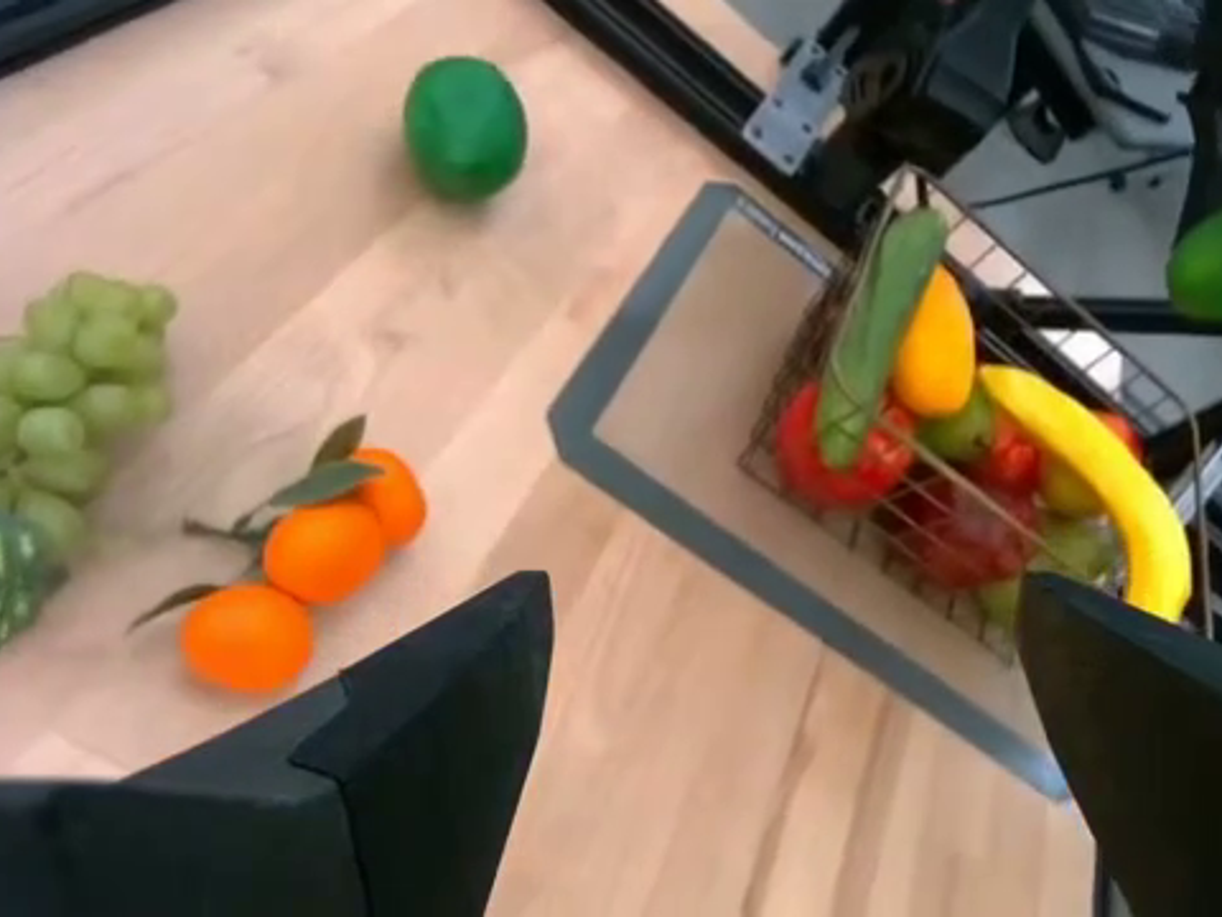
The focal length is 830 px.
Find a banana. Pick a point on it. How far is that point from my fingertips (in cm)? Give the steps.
Where the fingertips would meet: at (783, 610), depth: about 11.0 cm
Banana: at (1065, 429), depth: about 47.4 cm
Ahead = object depth - fingertip depth = 47.4 - 11.0 = 36.4 cm
Right of the fingertips: about 19.7 cm
Down from the fingertips: about -4.0 cm
Distance = sqrt(ahead^2 + right^2 + down^2) = sqrt(36.4^2 + 19.7^2 + (-4.0)^2) = 41.6 cm
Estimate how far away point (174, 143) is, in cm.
39.6
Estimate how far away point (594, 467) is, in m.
0.45
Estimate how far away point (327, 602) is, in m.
0.32
